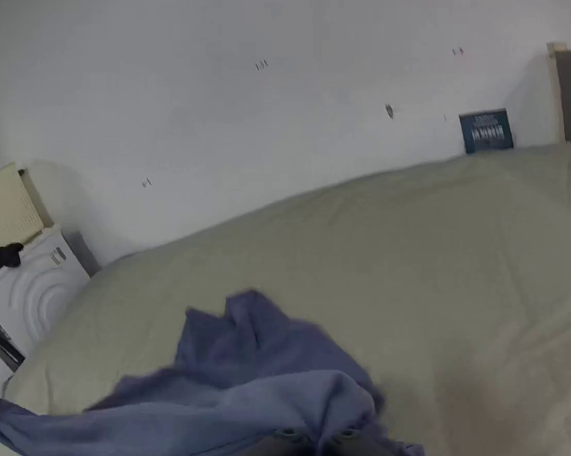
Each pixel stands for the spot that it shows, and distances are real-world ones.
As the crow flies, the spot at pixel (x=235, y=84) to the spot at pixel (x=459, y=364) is 1005 millimetres.
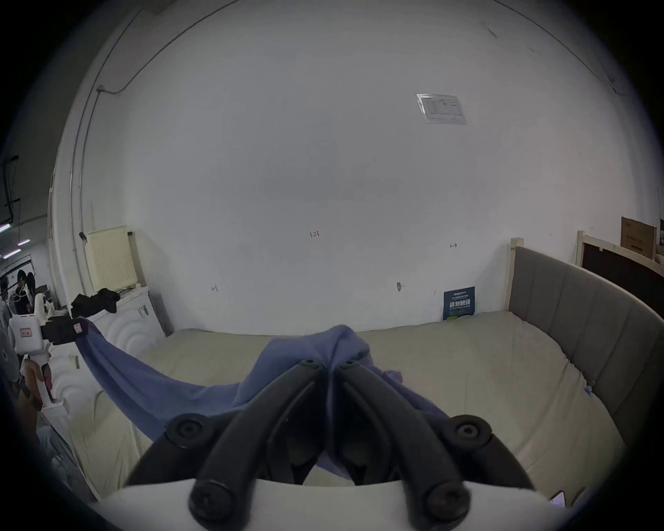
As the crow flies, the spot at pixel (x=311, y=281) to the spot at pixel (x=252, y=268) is 300 millimetres.
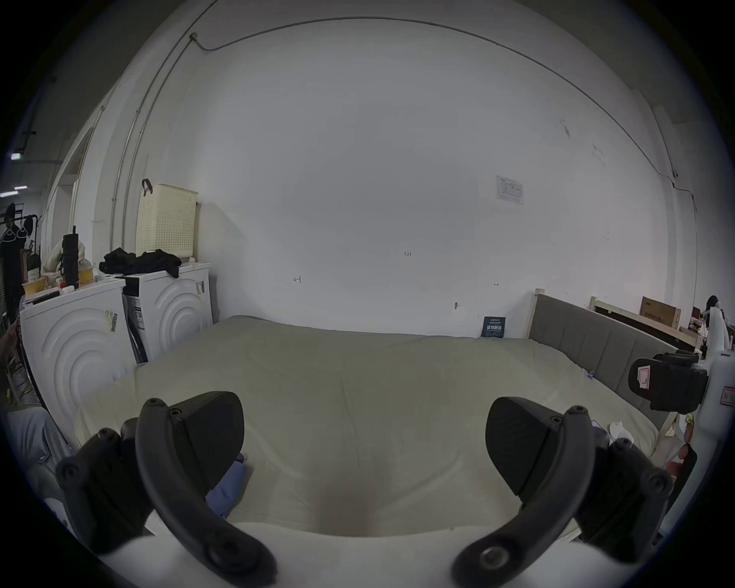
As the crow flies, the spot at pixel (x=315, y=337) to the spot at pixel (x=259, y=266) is 602 millimetres.
